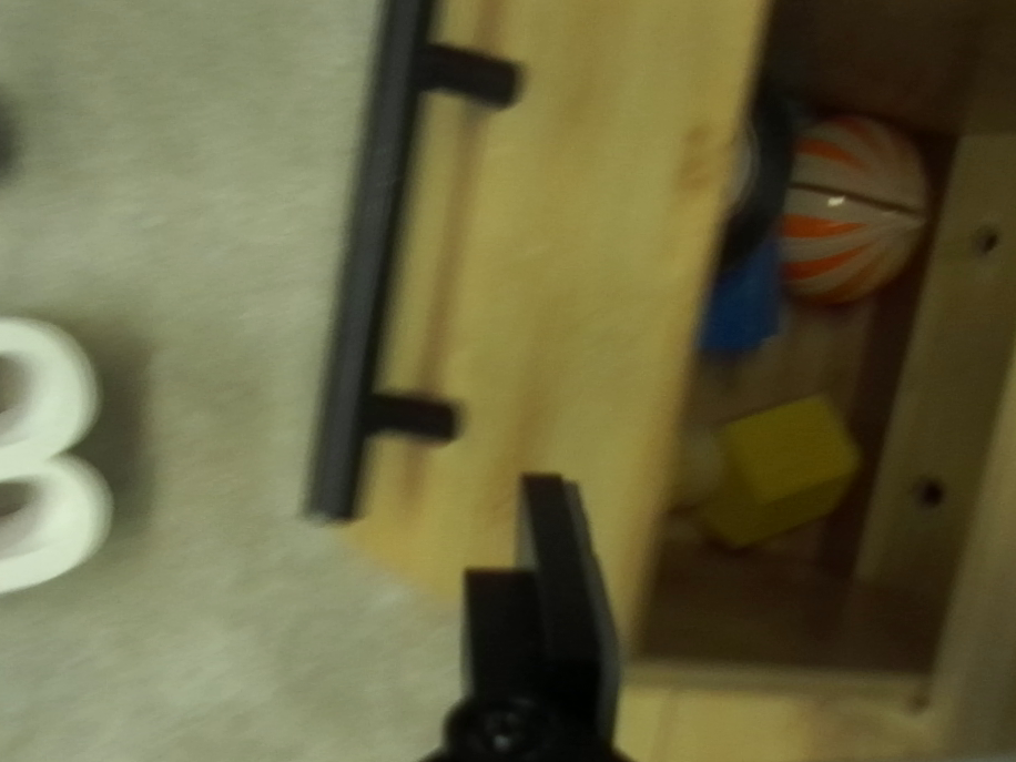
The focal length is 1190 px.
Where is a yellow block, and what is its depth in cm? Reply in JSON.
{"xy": [789, 446], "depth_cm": 37.3}
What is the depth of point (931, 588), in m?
0.362
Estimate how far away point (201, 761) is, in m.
0.357
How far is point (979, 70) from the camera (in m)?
0.294
